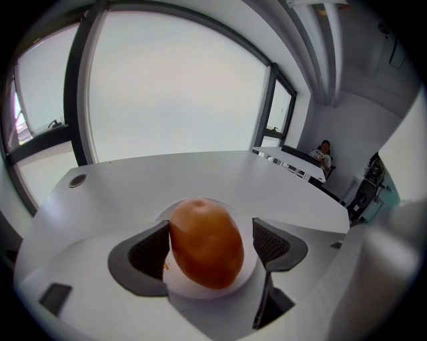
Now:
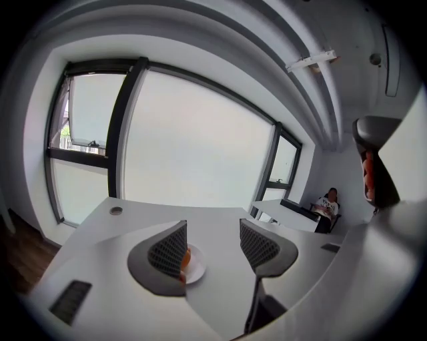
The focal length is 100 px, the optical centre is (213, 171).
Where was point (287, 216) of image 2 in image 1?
[294, 161]
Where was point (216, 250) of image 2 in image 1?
[247, 201]
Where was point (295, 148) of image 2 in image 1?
[289, 96]
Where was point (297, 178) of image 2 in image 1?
[292, 128]
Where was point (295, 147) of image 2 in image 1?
[290, 94]
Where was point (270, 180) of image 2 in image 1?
[267, 127]
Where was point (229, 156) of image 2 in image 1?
[222, 98]
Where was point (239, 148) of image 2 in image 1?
[233, 88]
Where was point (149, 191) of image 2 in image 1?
[129, 155]
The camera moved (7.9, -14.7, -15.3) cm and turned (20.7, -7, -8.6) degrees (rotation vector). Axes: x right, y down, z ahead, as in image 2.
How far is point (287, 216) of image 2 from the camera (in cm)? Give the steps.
Match in image 1: (294, 161)
Lens distortion: too large to triangulate
Depth ~ 74.6 cm
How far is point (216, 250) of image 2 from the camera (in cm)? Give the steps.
Match in image 1: (247, 201)
Lens distortion: too large to triangulate
Depth ~ 33.0 cm
